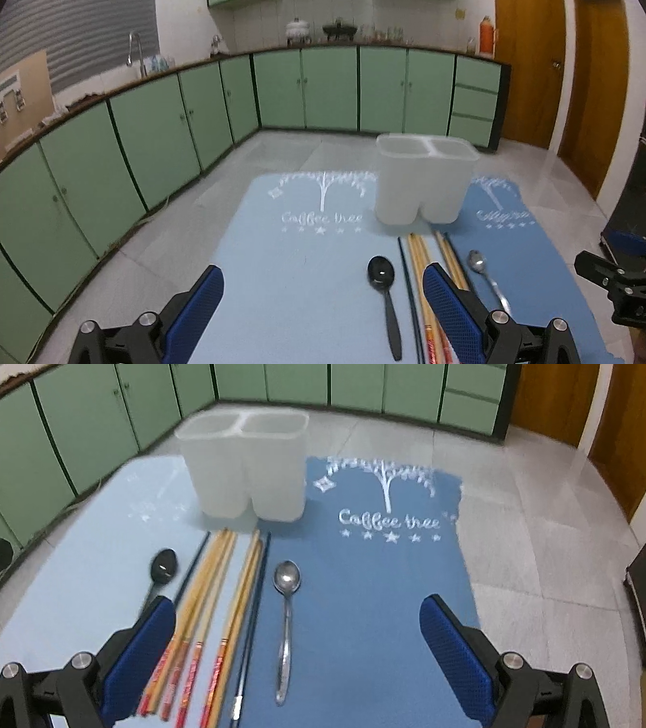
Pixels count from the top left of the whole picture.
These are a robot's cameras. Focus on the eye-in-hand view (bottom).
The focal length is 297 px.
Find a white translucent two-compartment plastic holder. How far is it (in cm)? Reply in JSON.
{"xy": [244, 464], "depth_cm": 33.2}
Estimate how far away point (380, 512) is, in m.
0.38
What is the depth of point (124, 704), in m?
0.06
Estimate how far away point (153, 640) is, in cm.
8.7
